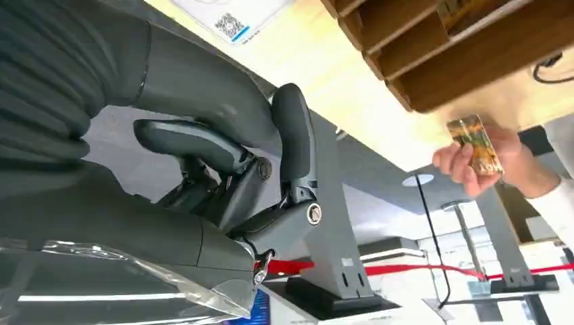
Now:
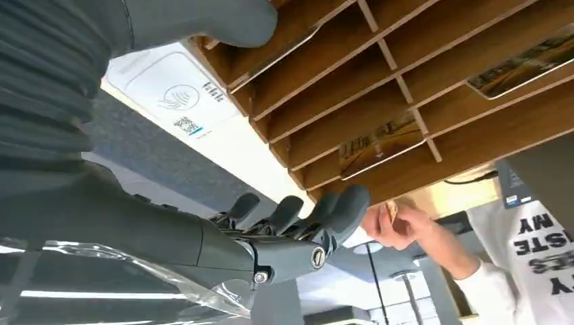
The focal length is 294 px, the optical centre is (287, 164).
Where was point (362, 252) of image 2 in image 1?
[411, 185]
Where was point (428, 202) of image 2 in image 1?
[510, 110]
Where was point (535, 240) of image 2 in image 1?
out of view
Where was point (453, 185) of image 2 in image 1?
[545, 85]
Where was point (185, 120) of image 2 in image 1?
[228, 19]
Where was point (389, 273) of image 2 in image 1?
[440, 204]
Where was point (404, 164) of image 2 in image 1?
[524, 27]
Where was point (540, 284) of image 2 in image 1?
out of view
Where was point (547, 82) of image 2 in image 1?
out of view
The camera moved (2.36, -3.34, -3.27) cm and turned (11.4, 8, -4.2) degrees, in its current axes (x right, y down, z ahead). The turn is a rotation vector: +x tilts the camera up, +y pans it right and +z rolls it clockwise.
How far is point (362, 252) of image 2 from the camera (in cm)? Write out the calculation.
In image 1: (411, 185)
Lens distortion: small
Without the rotation = (411, 185) rotated by (-11.4, -8, 4.2) degrees = (365, 251)
Shift in x = 365 - 362 = 3 px, too small to triangulate
Estimated depth ~ 293.4 cm
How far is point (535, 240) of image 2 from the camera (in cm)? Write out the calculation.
In image 1: out of view, so can't triangulate
Estimated depth ~ 70.0 cm
